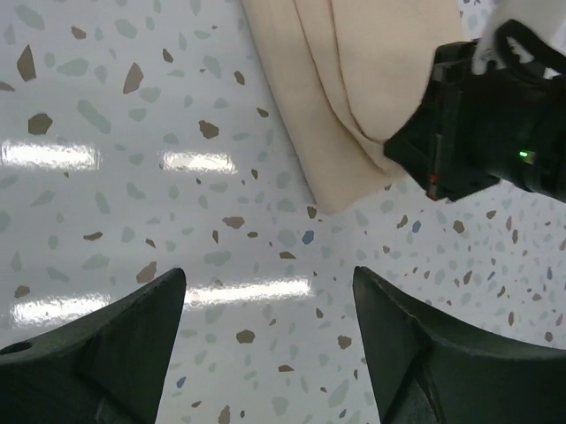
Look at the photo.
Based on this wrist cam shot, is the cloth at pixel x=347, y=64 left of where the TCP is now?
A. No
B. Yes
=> A.
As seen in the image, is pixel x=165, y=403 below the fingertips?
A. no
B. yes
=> B.
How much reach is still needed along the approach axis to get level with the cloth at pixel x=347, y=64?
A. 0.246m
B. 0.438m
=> A.
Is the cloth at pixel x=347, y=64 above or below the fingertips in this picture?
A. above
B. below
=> A.
